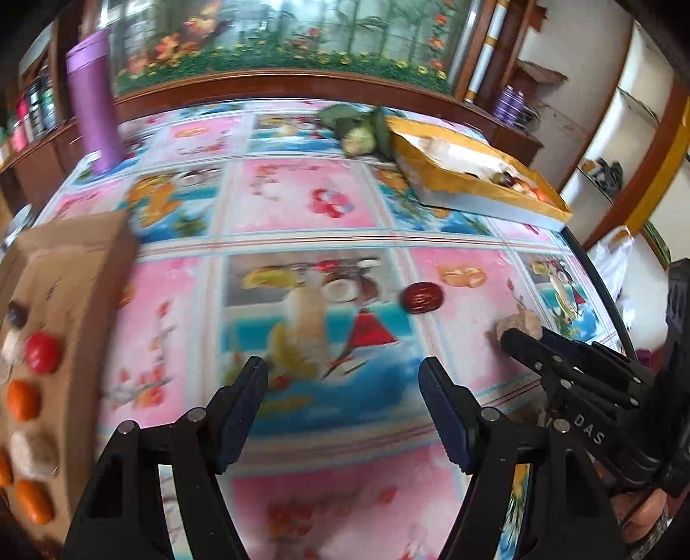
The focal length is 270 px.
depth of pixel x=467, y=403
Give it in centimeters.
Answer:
It's roughly 7.8 cm from the lens.
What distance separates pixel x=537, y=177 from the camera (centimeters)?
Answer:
Its depth is about 35.7 cm.
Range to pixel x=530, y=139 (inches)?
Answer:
The depth is 40.9 in.
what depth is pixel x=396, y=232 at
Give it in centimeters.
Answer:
Close to 22.8 cm.
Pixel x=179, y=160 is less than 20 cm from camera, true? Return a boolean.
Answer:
False
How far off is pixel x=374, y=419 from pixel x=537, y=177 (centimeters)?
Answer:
~49.0 cm
